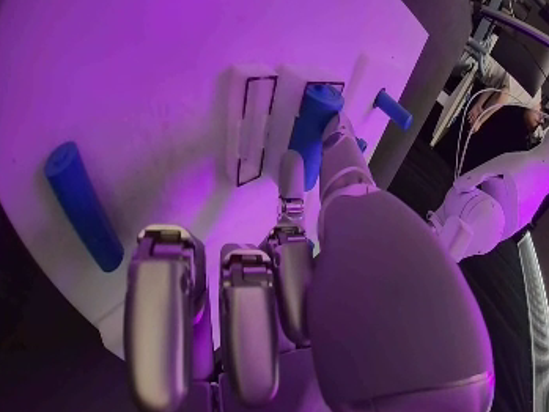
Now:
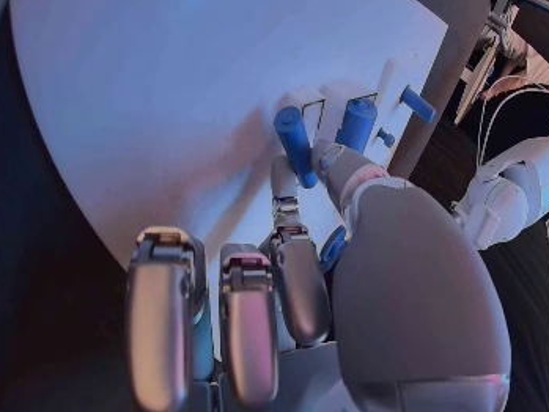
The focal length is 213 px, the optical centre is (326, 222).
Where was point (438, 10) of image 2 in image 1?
[419, 15]
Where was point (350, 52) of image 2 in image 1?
[315, 32]
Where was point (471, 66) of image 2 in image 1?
[448, 90]
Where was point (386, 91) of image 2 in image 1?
[358, 89]
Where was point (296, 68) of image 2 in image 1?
[246, 36]
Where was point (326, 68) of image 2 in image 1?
[285, 44]
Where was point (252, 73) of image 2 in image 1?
[188, 31]
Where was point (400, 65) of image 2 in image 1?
[375, 63]
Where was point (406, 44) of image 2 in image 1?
[383, 41]
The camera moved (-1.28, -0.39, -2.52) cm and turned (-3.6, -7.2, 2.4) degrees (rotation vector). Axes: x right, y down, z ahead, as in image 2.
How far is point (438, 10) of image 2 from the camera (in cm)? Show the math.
In image 1: (419, 15)
Lens distortion: too large to triangulate
Depth ≈ 18.1 cm
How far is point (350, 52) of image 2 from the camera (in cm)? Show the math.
In image 1: (315, 32)
Lens distortion: too large to triangulate
Depth ≈ 12.5 cm
